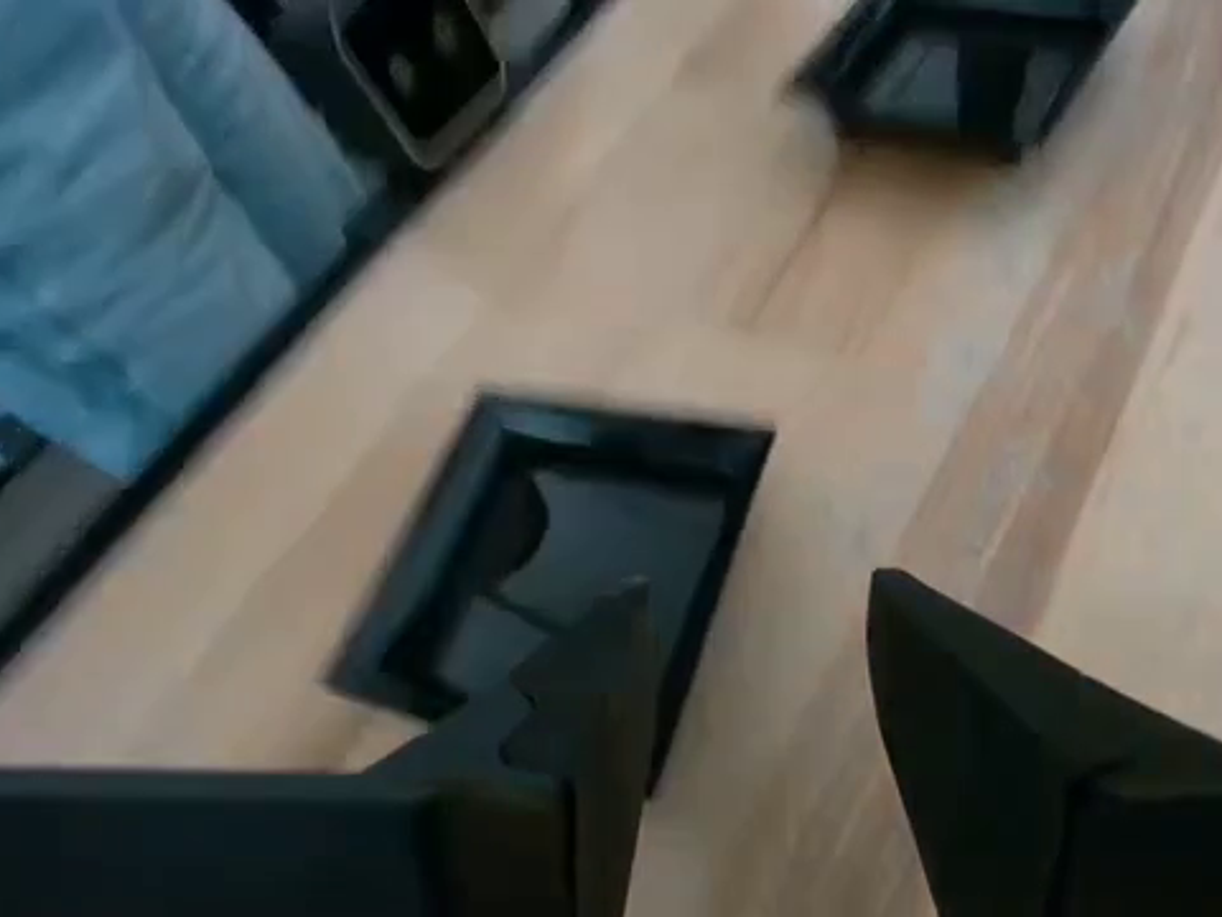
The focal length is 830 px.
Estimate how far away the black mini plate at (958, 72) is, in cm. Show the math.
True size ≈ 6.2 cm
Edges: (798, 80), (1083, 80)
Size in pixels = 1083 - 798 = 285 px
Distance from the camera = focal length · true size / size in pixels = 830 · 6.2 / 285 = 18.1 cm
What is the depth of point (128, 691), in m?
0.169
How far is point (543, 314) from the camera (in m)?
0.194
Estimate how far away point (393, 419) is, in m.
0.189
